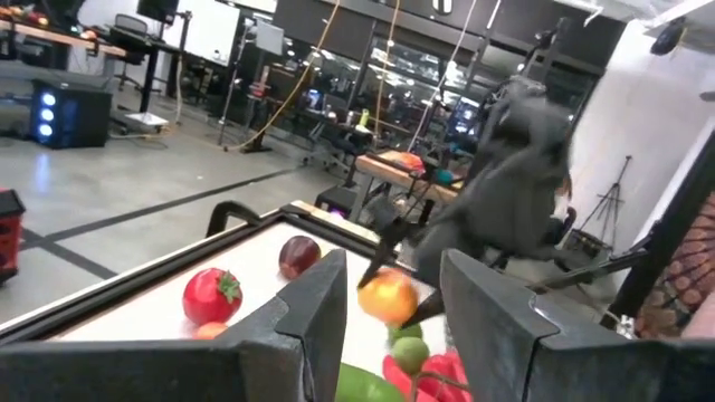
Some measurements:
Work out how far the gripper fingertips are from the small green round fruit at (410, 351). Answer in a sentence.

From the end effector fingertips to the small green round fruit at (410, 351) it is 16.2 in.

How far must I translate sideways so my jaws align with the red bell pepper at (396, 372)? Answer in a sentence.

The lateral shift required before the jaws line up with the red bell pepper at (396, 372) is 1.3 in to the right.

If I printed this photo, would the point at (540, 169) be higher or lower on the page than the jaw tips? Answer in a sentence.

In the photo, the point at (540, 169) appears higher than the jaw tips.

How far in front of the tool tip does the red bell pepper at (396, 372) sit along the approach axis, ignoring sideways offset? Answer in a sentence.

Only counting the approach direction, the red bell pepper at (396, 372) is forward of the fingertip plane by 10.0 in.

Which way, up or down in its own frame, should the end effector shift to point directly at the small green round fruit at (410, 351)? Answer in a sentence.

For pointing at the small green round fruit at (410, 351), the required vertical shift in the gripper's frame is down.

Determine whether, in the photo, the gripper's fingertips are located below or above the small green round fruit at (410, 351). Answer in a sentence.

The gripper's fingertips appear above the small green round fruit at (410, 351) in the photo.

